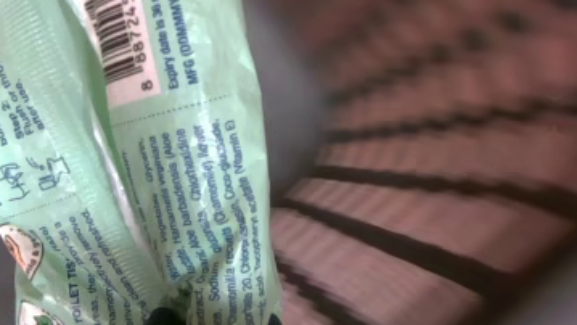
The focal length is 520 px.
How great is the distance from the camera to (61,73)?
0.290 feet

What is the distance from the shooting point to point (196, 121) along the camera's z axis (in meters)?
0.09

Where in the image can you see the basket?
(468, 185)

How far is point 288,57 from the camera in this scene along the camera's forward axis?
36.5 cm

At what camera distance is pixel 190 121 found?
0.09 m

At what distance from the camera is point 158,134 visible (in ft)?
0.28

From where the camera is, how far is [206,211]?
0.09m

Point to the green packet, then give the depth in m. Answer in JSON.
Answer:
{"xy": [98, 153], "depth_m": 0.091}

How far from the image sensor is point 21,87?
0.09 metres

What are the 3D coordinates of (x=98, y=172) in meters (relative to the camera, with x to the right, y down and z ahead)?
(-0.035, 0.002, 0.092)

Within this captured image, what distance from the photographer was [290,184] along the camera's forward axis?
356 millimetres

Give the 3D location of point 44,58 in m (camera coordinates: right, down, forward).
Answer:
(-0.043, -0.019, 0.088)
